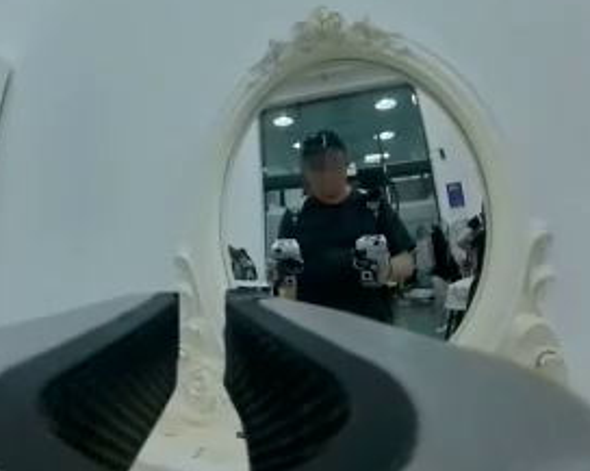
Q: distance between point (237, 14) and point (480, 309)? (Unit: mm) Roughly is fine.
approx 741 mm

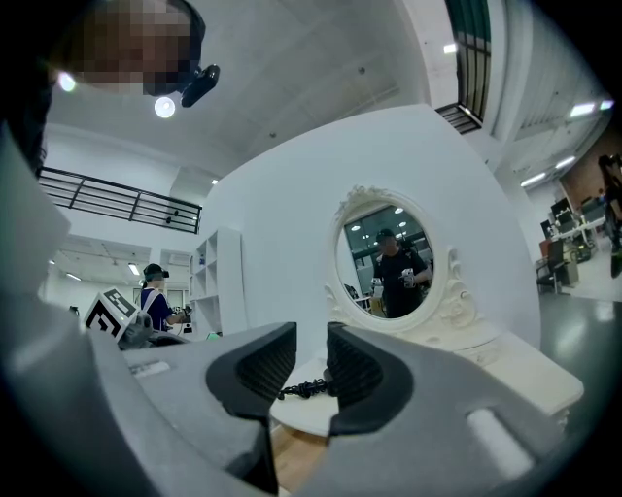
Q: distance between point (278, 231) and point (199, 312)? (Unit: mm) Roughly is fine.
approx 1429 mm

